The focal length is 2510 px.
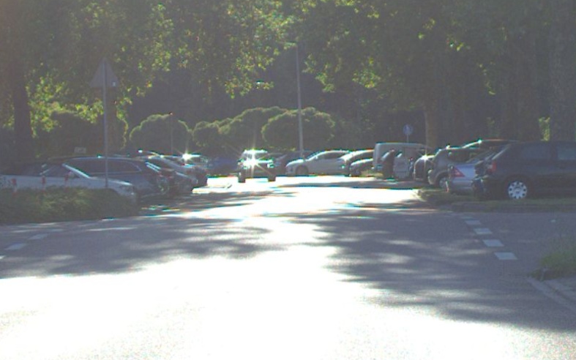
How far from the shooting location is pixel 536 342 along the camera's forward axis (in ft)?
64.4

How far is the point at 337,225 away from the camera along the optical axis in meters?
41.9

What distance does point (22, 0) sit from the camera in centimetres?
7153

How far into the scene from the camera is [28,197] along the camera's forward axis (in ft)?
189
